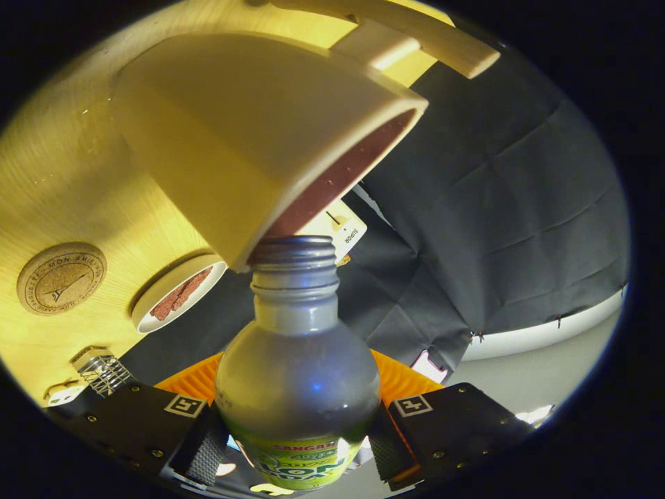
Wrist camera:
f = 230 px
Input: Tell me how far into the scene the bottle near column 296, row 360 sits, measured from the camera. Roughly is fine. Say it as you would aloud.
Output: Six centimetres.
Input: Tell me how far into the scene pixel column 176, row 238 sits, measured from the camera. Roughly is fine. Say it as you would aloud.
Output: Twenty-one centimetres.
Input: Tell me how far into the scene pixel column 284, row 403 sits, measured from the camera. Roughly is fine. Say it as you would aloud.
Output: Six centimetres.
Input: Tell me how far into the scene pixel column 379, row 181 sits, measured from the camera. Roughly is fine. Say it as you would aloud.
Output: Ninety-five centimetres.
Input: Tell me how far into the scene pixel column 447, row 245 sits, measured from the camera. Roughly is fine. Say it as you would aloud.
Output: Ninety-eight centimetres.
Input: Tell me how far into the scene pixel column 448, row 333 sits, measured from the camera. Roughly is fine. Say it as you would aloud.
Output: One hundred nine centimetres.
Input: For this image, determine the depth of pixel column 378, row 274. Roughly is fine. Say it as you would aloud.
Output: Ninety-two centimetres.
